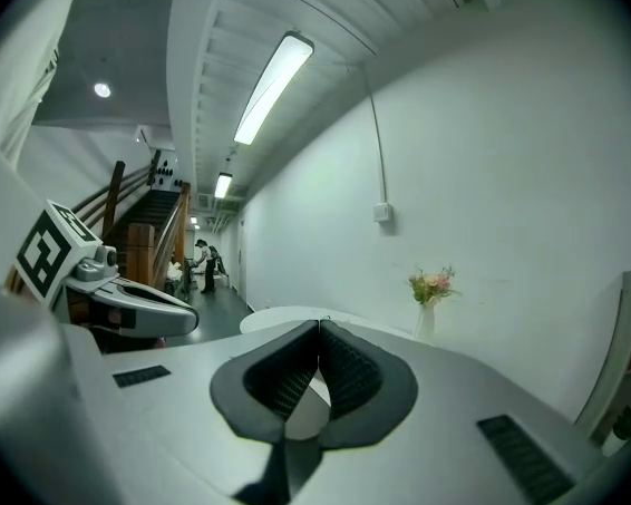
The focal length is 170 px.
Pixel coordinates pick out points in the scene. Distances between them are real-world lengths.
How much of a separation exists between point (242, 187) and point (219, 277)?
3.050 meters

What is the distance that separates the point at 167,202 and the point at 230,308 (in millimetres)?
3417

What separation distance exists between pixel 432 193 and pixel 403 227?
20.8 centimetres

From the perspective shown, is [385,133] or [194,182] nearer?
[385,133]

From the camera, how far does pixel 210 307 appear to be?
3.083m

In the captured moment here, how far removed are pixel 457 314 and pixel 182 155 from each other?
301.6 centimetres

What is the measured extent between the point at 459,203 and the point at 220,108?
7.065 feet

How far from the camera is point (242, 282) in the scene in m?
3.652

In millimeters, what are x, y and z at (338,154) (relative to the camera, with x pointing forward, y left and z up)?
(1101, -165, 711)

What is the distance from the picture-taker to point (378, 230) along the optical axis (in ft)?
2.836

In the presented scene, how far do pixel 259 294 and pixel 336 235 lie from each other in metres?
1.946

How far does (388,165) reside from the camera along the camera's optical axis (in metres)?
0.790

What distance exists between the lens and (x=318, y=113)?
1305 mm

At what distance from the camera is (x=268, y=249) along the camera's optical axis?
2.237m

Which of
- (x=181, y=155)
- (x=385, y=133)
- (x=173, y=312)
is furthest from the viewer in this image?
(x=181, y=155)

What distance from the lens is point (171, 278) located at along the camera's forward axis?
2.003 meters

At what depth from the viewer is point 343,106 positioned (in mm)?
1030

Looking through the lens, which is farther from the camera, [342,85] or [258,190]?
[258,190]

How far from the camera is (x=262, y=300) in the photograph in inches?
96.26

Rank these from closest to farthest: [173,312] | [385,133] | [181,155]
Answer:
1. [173,312]
2. [385,133]
3. [181,155]

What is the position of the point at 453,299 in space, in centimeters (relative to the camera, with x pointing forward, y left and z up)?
(56.1, -55.4, -19.9)

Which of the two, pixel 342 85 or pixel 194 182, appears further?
pixel 194 182

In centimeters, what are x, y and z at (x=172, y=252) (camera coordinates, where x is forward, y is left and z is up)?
(225.0, 229.3, -3.4)
